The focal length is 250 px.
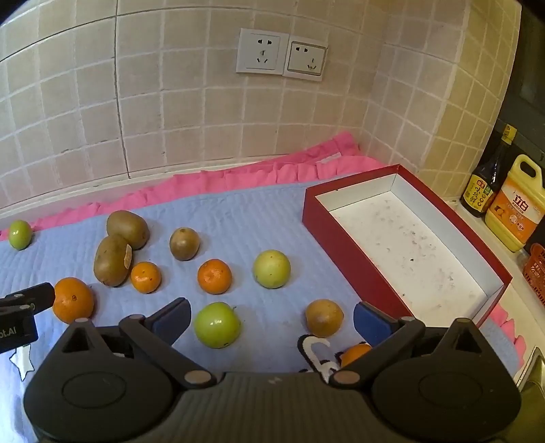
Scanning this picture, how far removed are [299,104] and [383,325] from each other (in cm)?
47.0

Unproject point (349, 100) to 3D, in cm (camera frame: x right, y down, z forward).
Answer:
(16.4, -30.6, 48.2)

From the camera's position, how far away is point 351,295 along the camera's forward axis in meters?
0.327

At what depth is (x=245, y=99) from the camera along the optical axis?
1.348 feet

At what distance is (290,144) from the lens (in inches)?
20.31

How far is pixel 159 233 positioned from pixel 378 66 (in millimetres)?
558

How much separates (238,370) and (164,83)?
43.0cm

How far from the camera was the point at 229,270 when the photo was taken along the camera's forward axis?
0.998 feet

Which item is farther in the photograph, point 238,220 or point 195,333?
point 238,220

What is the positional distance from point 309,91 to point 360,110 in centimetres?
14.9

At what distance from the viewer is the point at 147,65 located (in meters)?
0.298

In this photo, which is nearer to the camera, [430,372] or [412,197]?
[430,372]

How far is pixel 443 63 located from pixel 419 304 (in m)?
0.416

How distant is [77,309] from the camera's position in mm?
216

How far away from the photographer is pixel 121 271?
0.899ft

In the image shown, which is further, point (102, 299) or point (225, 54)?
point (225, 54)

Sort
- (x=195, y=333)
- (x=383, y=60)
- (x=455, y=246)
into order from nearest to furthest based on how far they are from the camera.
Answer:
(x=195, y=333) → (x=455, y=246) → (x=383, y=60)

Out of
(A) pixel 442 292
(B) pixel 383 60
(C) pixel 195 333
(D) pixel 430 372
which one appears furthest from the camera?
(B) pixel 383 60

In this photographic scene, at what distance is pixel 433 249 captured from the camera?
0.383 meters

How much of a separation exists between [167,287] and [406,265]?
0.350 metres

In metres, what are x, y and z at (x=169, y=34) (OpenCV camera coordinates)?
(-0.166, -0.321, 0.275)

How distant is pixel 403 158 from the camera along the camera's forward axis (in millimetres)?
458

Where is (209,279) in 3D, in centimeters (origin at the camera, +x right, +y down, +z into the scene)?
(-7.7, 4.7, 29.0)
